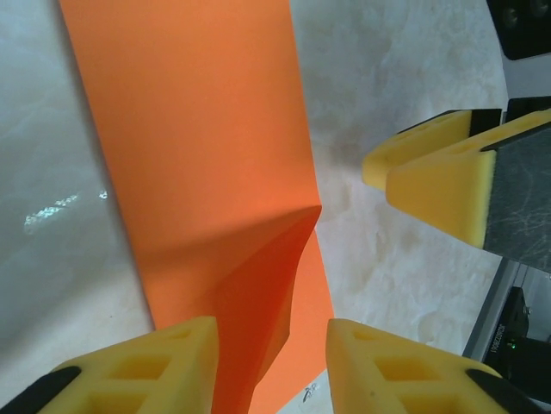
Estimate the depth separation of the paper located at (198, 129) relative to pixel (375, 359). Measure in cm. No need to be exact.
Close to 7 cm.
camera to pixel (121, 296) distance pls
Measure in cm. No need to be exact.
Somewhere near 12 cm.
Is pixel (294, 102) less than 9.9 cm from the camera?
no
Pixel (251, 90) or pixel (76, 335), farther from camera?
Pixel (251, 90) is the farther one.
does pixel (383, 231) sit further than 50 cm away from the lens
no
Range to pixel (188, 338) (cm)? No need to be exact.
It's roughly 8 cm from the lens.
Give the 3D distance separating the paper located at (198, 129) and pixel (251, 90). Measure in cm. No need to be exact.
It comes to 4 cm.
